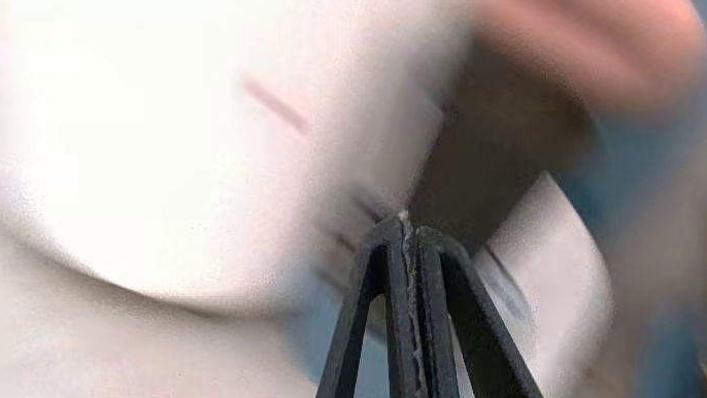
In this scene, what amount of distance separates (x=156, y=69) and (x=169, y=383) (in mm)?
153

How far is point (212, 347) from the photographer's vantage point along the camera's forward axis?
0.356m

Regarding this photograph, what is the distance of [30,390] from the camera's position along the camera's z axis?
308 mm

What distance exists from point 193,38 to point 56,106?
8.8cm

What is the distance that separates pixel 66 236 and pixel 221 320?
9.3 cm

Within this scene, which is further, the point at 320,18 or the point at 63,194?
the point at 63,194

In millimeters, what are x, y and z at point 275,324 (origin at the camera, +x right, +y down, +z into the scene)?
(-44, 72, 380)

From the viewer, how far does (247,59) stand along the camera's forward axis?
0.276 m

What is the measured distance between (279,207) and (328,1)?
9.9cm

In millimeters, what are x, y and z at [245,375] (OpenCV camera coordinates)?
(-57, 93, 348)

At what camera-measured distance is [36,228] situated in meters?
0.381

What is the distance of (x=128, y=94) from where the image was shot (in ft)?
0.977

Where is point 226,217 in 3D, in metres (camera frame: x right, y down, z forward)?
(-0.060, 0.009, 0.318)

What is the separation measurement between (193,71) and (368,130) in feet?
0.262

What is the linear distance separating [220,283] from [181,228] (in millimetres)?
36

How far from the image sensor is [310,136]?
0.295m

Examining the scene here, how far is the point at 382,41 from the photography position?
0.905 ft

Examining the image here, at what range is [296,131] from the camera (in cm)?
29.2

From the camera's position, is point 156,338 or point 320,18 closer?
point 320,18

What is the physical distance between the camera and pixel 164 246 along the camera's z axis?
0.330m
